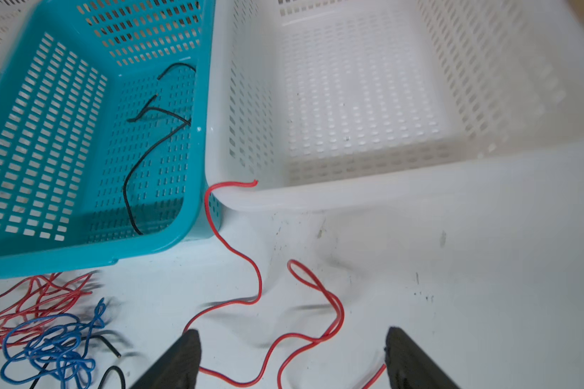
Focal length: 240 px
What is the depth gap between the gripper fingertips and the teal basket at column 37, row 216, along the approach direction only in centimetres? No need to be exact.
It's 18 cm.

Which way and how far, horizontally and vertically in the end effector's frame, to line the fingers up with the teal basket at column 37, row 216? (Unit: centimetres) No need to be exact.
It's 30 cm to the left and 5 cm down.

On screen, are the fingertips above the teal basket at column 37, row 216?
No.

